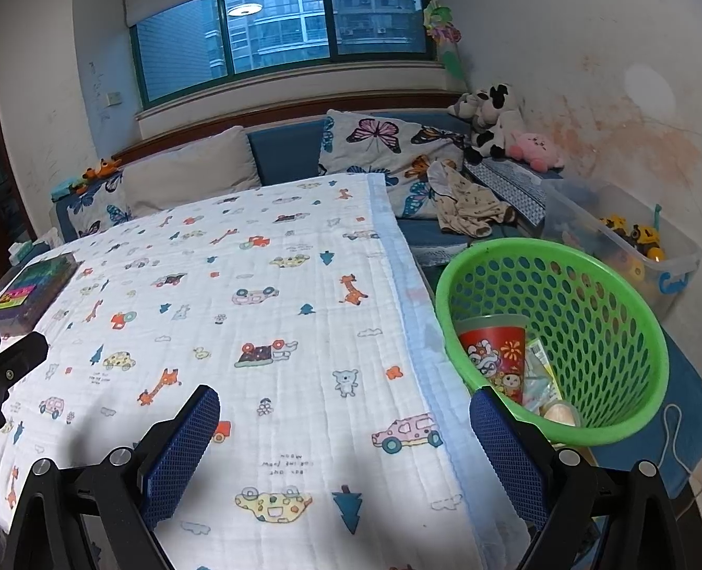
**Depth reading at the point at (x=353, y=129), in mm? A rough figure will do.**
1174 mm

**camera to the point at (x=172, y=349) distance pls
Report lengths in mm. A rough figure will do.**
282 mm

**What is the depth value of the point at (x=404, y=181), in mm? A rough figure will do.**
1157 mm

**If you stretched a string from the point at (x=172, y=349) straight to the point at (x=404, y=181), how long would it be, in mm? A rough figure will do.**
1055 mm

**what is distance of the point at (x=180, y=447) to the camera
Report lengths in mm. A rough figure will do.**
71 mm

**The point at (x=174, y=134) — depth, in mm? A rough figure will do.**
1395 mm

